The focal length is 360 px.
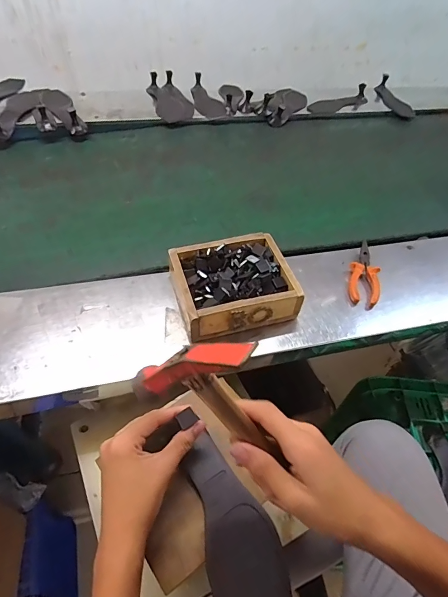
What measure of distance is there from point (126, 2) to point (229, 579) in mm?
2014

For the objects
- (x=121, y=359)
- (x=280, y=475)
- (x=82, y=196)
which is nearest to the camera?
(x=280, y=475)

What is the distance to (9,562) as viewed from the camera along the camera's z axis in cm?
69.8

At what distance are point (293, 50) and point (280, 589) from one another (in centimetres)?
214.8

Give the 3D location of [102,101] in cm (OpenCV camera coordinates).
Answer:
(-34.9, -56.3, 103.1)

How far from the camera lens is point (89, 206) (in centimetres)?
77.6

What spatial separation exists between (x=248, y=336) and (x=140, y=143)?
0.649 meters

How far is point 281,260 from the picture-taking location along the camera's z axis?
0.583 m

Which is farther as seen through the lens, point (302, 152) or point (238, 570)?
point (302, 152)

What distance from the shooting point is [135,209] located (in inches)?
30.01

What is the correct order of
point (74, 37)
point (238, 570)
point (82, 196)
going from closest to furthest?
point (238, 570), point (82, 196), point (74, 37)

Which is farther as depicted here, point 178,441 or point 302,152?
point 302,152

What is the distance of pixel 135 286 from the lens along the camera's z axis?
616 millimetres

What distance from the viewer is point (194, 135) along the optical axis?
3.191 feet

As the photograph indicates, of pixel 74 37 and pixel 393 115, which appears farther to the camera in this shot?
pixel 74 37

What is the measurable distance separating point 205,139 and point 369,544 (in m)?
0.934

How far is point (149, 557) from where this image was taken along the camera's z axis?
354 mm

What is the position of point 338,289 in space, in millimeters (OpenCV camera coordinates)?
(203, -16, 638)

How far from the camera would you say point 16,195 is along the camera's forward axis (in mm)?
800

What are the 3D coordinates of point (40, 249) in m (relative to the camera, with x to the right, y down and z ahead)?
(-0.357, -0.095, 0.703)

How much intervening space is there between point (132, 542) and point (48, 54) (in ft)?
6.386

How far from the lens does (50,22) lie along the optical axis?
60.34 inches

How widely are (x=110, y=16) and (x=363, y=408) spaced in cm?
185.5
